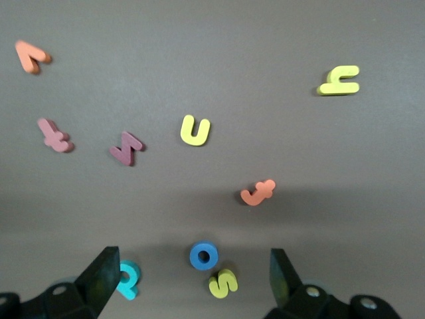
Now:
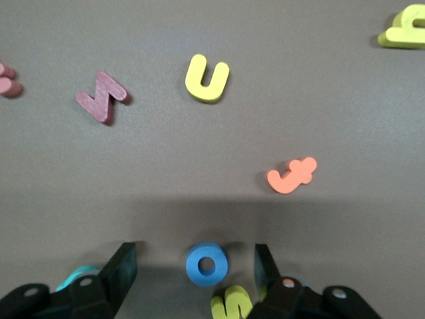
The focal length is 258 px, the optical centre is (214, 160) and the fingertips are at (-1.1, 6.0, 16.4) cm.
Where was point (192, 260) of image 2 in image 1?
[193, 253]
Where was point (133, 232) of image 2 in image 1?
[153, 236]
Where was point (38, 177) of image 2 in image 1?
[88, 203]
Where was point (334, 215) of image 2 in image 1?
[290, 217]
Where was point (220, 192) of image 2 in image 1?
[209, 206]
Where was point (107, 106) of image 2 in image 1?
[130, 154]
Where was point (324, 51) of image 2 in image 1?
[277, 102]
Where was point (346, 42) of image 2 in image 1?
[293, 94]
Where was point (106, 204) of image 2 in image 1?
[134, 218]
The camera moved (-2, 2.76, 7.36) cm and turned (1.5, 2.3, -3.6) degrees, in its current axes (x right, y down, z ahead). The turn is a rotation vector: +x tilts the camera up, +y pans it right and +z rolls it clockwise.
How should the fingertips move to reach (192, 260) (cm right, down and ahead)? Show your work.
In image 1: (193, 253)
Lens distortion: small
Without the rotation = (193, 253) rotated by (-1.5, -2.3, 3.6) degrees = (176, 259)
Parallax in x = 176 − 192 = -16 px
Pixels from centre = 176 − 214 = -38 px
Depth = (focal length × move right − pixels from centre × move ahead) ÷ parallax = (258 × (-2) − (-38) × 7.36) ÷ (-16) = (-516 − (-279.68)) ÷ (-16) = -236.32 ÷ (-16) = 14.8 cm
Right of the camera = (x − centre x) × depth ÷ focal length = (192 − 214) × 14.8 ÷ 258 = -1.3 cm
Down from the camera = (y − centre y) × depth ÷ focal length = (260 − 160) × 14.8 ÷ 258 = 5.7 cm
Offset = (right, down, depth) − fingertips = (-1.3, 5.7, 14.8) − (-1.1, 6.0, 16.4) = (-0.2, -0.3, -1.6) cm
Between the fingers? yes
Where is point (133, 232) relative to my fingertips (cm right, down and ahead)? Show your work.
In image 1: (153, 236)
Lens distortion: small
Without the rotation = (153, 236) rotated by (-1.5, -2.3, 3.6) degrees = (136, 240)
Parallax in y = 240 − 232 = 8 px, too small to triangulate
Depth by eye ≈ 15.8 cm
Right of the camera = (x − centre x) × depth ÷ focal length = (133 − 214) × 15.8 ÷ 258 = -5.0 cm
Down from the camera = (y − centre y) × depth ÷ focal length = (232 − 160) × 15.8 ÷ 258 = 4.4 cm
Offset = (right, down, depth) − fingertips = (-5.0, 4.4, 15.8) − (-1.1, 6.0, 16.4) = (-3.9, -1.6, -0.6) cm
Between the fingers? maybe
